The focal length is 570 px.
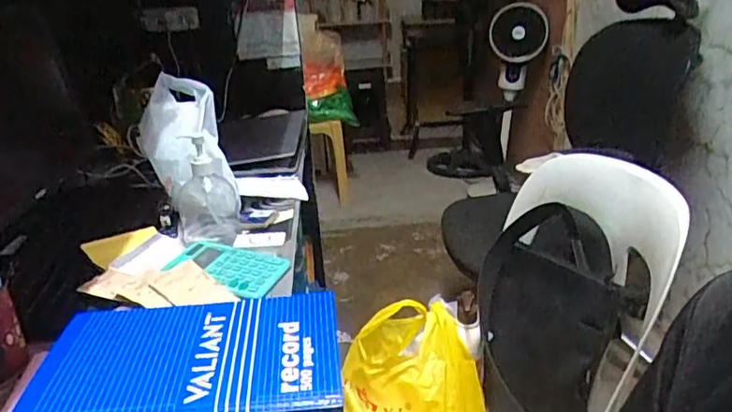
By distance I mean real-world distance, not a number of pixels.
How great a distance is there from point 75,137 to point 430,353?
31.07 inches

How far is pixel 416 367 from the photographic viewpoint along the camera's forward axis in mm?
775

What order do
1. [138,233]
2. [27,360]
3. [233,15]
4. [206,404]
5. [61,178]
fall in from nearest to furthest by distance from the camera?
[206,404]
[27,360]
[138,233]
[61,178]
[233,15]

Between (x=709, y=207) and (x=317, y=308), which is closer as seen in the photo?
(x=317, y=308)

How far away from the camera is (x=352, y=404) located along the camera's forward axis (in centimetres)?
81.9

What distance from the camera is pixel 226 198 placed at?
2.850 feet

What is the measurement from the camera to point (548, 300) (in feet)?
2.718

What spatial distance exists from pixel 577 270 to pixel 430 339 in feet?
0.788

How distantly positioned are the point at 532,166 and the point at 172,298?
0.828m

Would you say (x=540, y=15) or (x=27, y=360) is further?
(x=540, y=15)

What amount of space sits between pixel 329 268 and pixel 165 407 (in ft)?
5.474

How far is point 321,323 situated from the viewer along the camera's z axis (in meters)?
0.610

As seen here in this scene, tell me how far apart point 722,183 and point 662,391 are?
1.411 metres

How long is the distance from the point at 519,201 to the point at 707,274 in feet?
2.773

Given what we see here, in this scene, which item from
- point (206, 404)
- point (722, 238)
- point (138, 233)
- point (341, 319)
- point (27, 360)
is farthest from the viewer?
point (341, 319)

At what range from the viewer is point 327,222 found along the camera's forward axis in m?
2.350

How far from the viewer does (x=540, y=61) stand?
2.521 m

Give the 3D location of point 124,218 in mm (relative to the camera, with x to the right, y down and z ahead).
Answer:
(-444, 23, 1044)

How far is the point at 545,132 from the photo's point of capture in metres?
2.608

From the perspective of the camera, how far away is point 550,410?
30.93 inches

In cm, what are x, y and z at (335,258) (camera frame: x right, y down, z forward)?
(-11.8, 20.6, 220.4)

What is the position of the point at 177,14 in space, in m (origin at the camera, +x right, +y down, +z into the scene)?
(-0.546, -0.554, 1.641)

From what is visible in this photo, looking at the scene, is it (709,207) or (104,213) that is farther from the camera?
(709,207)
